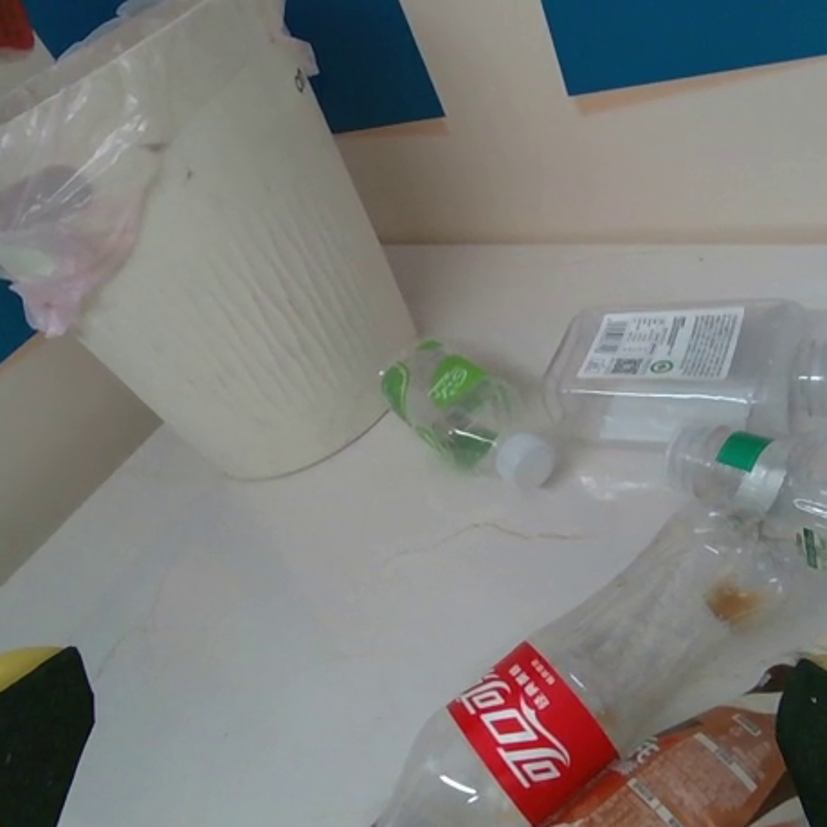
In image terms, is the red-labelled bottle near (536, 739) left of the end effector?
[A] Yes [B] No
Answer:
B
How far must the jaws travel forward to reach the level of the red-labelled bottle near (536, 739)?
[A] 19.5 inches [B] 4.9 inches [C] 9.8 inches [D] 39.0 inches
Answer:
B
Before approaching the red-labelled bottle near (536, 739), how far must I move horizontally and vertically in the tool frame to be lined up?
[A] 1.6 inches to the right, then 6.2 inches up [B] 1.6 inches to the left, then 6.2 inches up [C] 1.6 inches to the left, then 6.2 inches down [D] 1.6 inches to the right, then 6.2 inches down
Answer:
D
